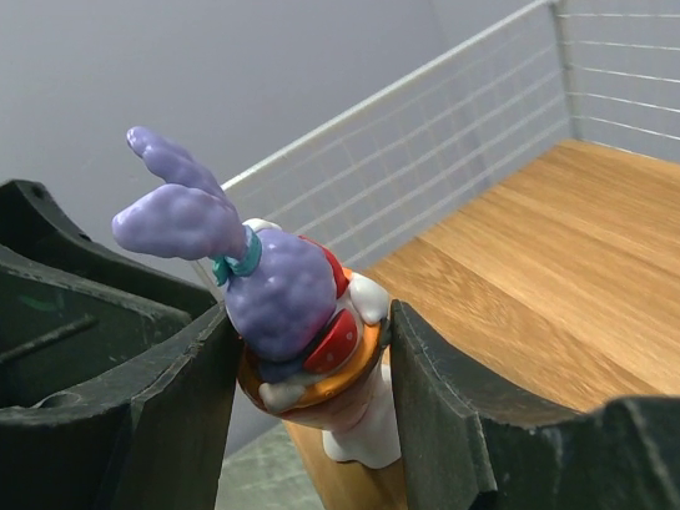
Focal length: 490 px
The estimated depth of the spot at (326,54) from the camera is 22.9 inches.
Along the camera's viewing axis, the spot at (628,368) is 5.6 inches out.
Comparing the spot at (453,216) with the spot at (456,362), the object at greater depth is the spot at (453,216).
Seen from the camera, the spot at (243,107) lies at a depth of 22.4 inches.
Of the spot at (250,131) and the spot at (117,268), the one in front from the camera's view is the spot at (117,268).
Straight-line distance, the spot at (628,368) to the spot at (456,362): 3.1 inches.
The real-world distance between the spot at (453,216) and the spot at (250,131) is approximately 15.9 inches.
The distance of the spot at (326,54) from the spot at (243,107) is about 4.6 inches.
